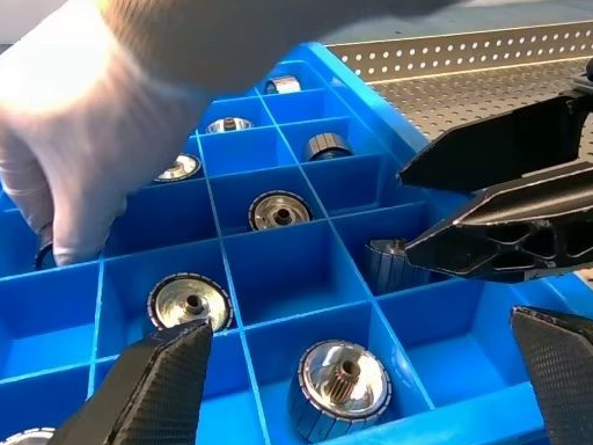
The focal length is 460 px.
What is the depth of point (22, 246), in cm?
22.6
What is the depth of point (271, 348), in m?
0.175
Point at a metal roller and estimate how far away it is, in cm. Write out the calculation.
Location: (342, 387)
Opposite edges: (287, 402), (386, 372)
Size in the image = √((386 − 287)² + (402 − 372)²) = 103 px
Real size ≈ 3.8 cm
Distance from the camera = focal length × real size / size in the image = 460 × 3.8 / 103 = 17.0 cm
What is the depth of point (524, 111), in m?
0.177
